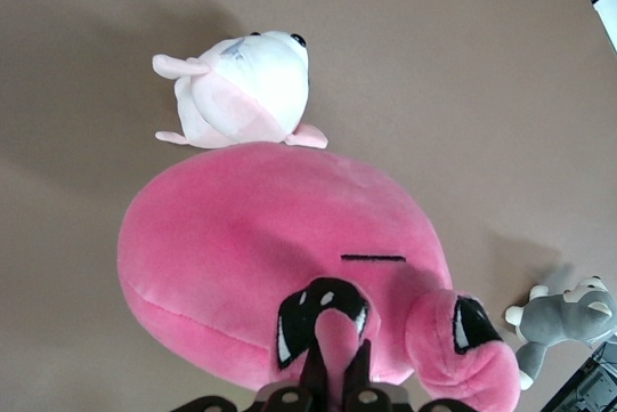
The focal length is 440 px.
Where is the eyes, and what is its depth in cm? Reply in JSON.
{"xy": [299, 323], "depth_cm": 16.0}
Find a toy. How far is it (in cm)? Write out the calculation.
Pixel: (249, 244)
Endpoints: (148, 183), (513, 408)
Span in pixels = sqrt((513 - 148)^2 + (408 - 183)^2) = 429 px
Physical span: about 19.0 cm
Distance from the camera = focal length * physical span / span in pixels = 440 * 19.0 / 429 = 19.5 cm
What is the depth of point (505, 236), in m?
0.820
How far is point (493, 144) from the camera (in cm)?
71.6
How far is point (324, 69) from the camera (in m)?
0.550
